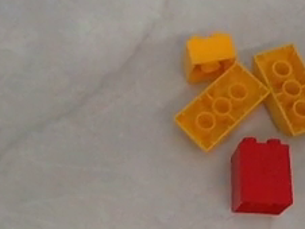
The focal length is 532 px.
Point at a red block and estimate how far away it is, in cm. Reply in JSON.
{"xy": [261, 174], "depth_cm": 32.6}
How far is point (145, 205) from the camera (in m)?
0.346
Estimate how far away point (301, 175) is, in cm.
36.0
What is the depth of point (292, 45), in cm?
37.7
